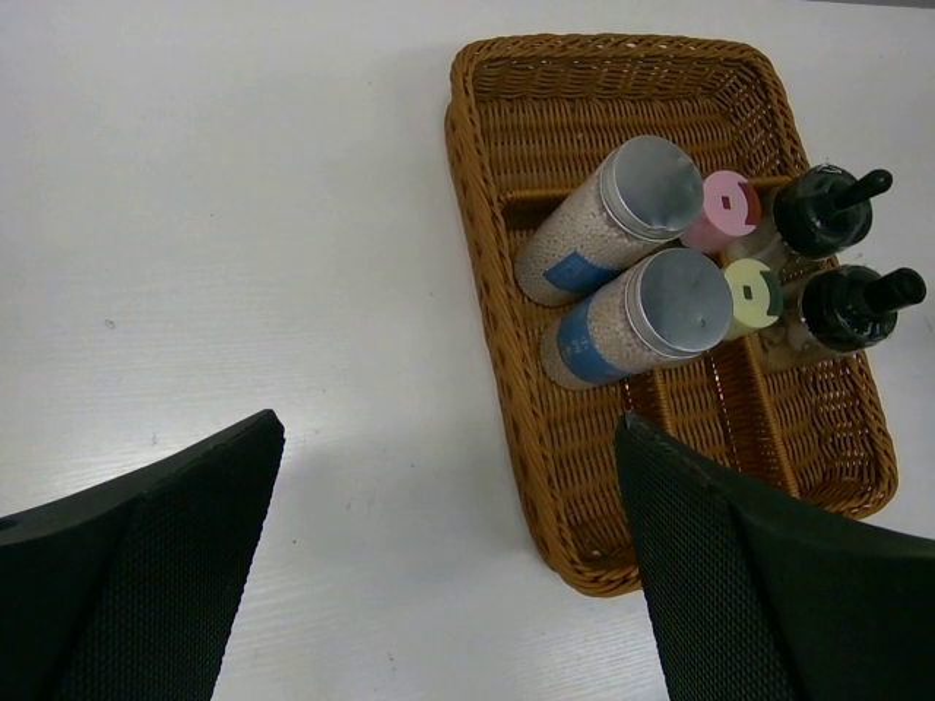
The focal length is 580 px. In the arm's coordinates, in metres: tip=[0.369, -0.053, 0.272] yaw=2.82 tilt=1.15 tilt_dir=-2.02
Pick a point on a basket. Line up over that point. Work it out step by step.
Basket: pixel (544, 105)
Where the gripper would land: (359, 470)
Offset right in the image: about 0.135 m
Offset up in the image: about 0.300 m
Image right, in the arm's axes = (cos(yaw), sin(yaw)) = (cos(2.82), sin(2.82)) = (-0.949, 0.316)
Image up, in the arm's axes = (-sin(yaw), cos(yaw)) = (-0.316, -0.949)
Move = offset right * image right + offset up * image up = 0.135 * (-0.949, 0.316) + 0.300 * (-0.316, -0.949) = (-0.223, -0.242) m
Goal = tip + move = (0.369, -0.053) + (-0.223, -0.242) = (0.146, -0.295) m
Length of the move = sqrt((-0.223)^2 + (-0.242)^2) = 0.329 m
Lined up to begin with (within 0.02 m)? 0.329 >= 0.02, so no
